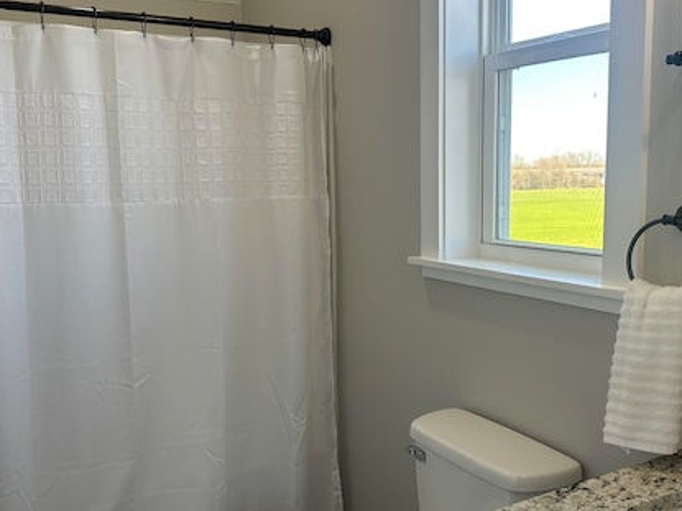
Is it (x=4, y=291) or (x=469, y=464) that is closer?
(x=469, y=464)

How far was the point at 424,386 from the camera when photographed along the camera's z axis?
207 centimetres

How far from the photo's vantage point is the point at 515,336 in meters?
1.72

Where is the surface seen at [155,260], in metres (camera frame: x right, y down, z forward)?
(-0.54, 0.02, 2.16)

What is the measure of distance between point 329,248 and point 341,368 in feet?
1.38

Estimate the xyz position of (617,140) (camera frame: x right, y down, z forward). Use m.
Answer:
(0.54, -0.22, 1.40)

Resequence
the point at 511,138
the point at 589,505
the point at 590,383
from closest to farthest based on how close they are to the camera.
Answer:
the point at 589,505 → the point at 590,383 → the point at 511,138

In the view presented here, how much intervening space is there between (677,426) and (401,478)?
1.12 m

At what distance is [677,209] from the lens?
4.30ft

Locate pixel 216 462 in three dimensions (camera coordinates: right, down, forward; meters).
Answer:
(-0.39, 0.65, 2.28)

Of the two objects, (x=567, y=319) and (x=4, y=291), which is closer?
(x=567, y=319)

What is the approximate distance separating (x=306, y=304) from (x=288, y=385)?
0.89ft

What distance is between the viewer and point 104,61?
2.06 meters

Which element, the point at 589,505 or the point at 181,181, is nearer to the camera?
the point at 589,505

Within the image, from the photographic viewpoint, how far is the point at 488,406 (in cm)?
182

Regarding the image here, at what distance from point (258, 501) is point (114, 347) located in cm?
71

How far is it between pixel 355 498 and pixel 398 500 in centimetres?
29

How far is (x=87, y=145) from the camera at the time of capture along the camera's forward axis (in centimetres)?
205

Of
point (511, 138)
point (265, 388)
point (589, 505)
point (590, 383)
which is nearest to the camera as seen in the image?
point (589, 505)

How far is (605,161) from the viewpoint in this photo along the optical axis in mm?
1503

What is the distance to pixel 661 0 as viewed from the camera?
51.8 inches

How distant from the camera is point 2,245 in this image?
1969 millimetres

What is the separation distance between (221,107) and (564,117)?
1038mm
